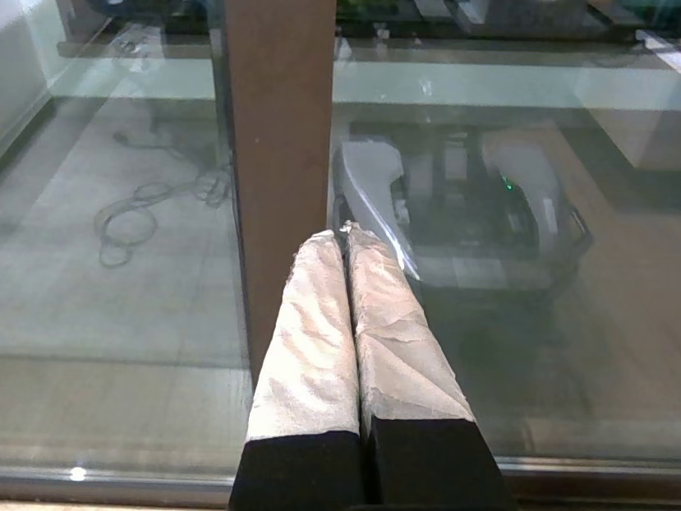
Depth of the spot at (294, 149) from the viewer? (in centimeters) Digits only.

14.6

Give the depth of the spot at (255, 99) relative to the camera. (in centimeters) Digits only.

13.4

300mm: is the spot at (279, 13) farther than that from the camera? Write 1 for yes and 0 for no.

0

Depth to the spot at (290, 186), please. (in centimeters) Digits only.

15.4

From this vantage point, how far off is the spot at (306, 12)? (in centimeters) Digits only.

12.0

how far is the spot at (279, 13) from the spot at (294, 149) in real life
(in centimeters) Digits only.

3.6

